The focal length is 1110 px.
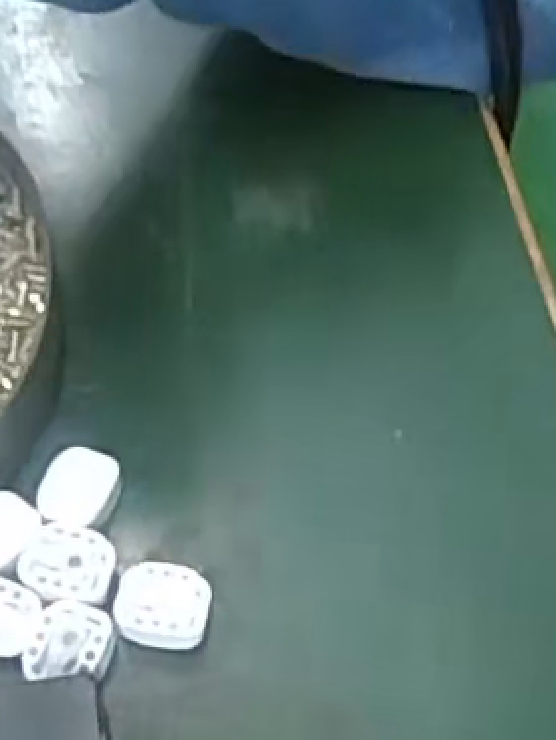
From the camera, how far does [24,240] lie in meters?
0.222

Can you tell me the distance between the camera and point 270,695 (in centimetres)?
39.0

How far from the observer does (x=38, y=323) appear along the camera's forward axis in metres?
0.210

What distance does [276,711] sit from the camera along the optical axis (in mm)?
387

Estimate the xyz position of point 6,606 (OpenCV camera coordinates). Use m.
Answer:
(-0.047, 0.041, 0.188)

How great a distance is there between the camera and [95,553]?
0.195 m

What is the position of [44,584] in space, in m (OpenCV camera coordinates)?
(-0.041, 0.038, 0.190)

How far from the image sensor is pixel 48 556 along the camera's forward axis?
0.194 metres

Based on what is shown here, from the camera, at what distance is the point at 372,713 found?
0.390 metres

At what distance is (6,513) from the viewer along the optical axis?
0.199m

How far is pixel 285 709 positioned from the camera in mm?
388

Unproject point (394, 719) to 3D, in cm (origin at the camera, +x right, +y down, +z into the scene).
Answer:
(4.2, 12.5, 38.9)
